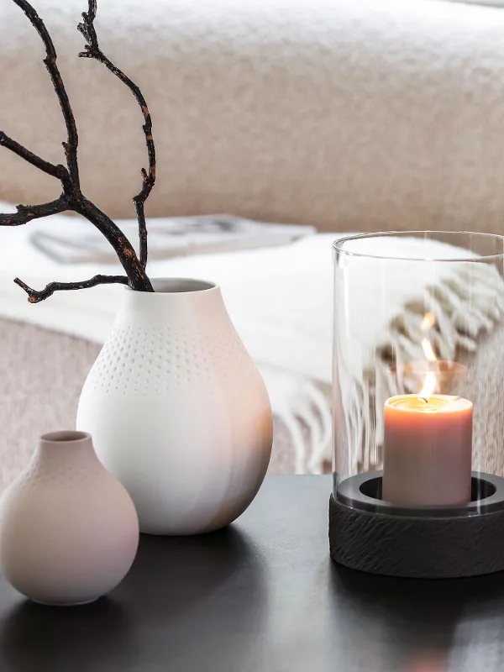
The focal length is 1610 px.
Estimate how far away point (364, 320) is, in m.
1.28
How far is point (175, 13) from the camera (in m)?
1.93
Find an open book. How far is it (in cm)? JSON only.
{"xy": [166, 238], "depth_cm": 195.0}
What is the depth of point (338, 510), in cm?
126.8
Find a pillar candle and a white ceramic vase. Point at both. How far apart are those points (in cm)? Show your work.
Pillar candle: at (427, 450), depth ≈ 124.2 cm
White ceramic vase: at (178, 410), depth ≈ 129.3 cm
Offset in the image plane ≈ 19.7 cm
Depth offset = 129.3 − 124.2 = 5.1 cm
Total distance = √(offset in the image plane² + depth offset²) = √(19.7² + 5.1²) = 20.3 cm
